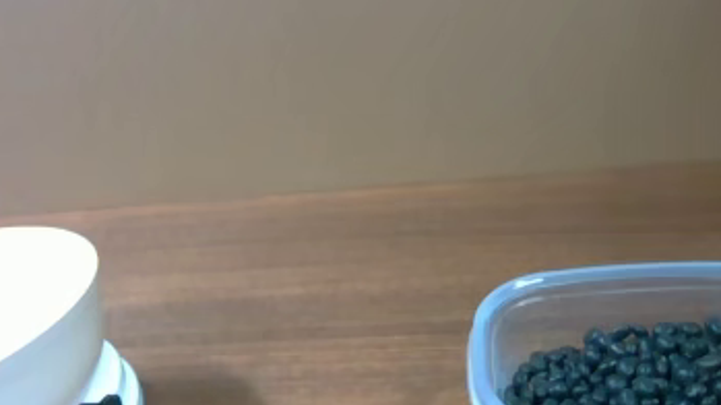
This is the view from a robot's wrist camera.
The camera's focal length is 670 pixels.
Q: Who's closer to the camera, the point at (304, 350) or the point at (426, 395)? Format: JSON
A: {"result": "point at (426, 395)"}
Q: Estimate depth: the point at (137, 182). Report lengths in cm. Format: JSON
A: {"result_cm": 67.6}
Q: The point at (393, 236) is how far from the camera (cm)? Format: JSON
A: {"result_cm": 54.9}
